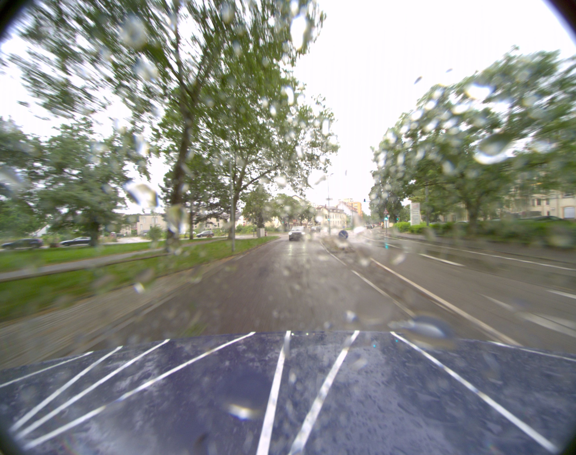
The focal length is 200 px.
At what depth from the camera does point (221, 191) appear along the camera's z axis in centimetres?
2226

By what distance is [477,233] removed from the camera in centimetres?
1587

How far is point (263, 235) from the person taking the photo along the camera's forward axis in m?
26.7

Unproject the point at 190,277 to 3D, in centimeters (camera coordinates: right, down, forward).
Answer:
(-344, 167, 707)

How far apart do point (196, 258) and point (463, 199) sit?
20013 millimetres

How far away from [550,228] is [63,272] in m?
23.4

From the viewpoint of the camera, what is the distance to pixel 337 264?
28.8ft

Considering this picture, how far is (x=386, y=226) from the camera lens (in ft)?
203

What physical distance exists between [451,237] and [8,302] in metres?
24.8

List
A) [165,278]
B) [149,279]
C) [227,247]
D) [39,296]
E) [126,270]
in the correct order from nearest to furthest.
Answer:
[39,296] < [149,279] < [165,278] < [126,270] < [227,247]

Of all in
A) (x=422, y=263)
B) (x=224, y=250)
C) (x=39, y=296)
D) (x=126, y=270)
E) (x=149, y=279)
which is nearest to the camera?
(x=39, y=296)

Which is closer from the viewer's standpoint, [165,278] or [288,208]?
[165,278]

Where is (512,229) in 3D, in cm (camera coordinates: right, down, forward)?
(1425, -2, 1293)

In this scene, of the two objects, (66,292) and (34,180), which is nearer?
(66,292)

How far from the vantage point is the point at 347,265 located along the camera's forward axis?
8.62 m

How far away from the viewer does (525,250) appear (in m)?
11.2

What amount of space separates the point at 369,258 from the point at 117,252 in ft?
53.6

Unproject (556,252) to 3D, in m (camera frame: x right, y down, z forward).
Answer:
(13.62, 1.15, 10.29)

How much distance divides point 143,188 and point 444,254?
129ft

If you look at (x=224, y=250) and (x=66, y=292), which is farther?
(x=224, y=250)

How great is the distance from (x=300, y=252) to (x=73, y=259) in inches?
491

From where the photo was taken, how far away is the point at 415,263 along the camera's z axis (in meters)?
8.88

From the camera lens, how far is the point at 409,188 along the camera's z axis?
62.8 feet
